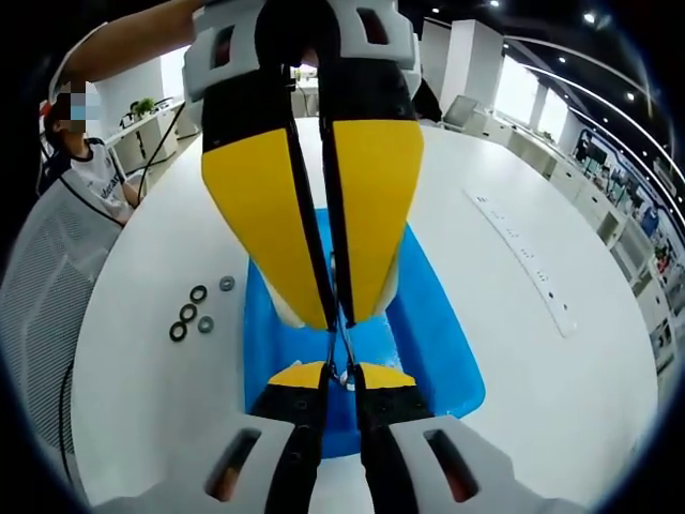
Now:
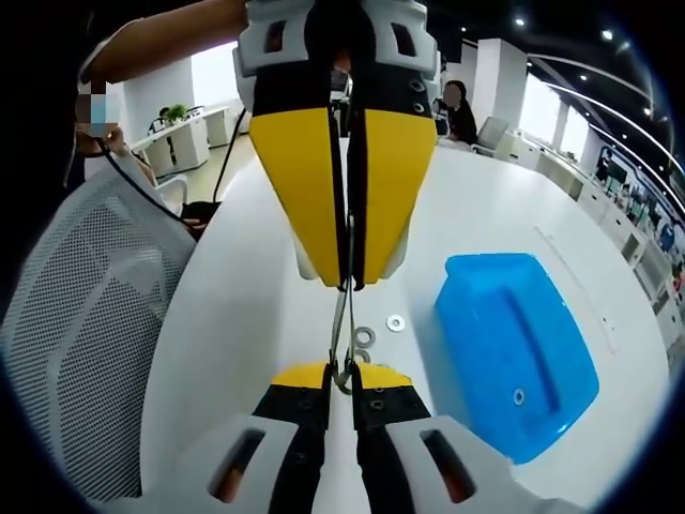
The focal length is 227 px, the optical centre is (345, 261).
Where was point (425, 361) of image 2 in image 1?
[241, 321]
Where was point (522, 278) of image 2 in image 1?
hidden
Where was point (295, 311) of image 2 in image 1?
[162, 275]
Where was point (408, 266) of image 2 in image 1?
hidden
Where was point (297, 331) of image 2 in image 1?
[158, 290]
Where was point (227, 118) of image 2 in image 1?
hidden
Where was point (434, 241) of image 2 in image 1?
hidden
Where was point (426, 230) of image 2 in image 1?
hidden
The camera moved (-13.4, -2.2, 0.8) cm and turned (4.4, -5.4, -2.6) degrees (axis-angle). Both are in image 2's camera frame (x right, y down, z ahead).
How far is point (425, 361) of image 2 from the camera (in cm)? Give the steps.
In image 1: (241, 321)
Lens distortion: too large to triangulate
Depth by eye ≈ 16.0 cm
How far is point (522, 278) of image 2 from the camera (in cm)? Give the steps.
In image 1: hidden, so can't triangulate
Depth by eye ≈ 18.7 cm
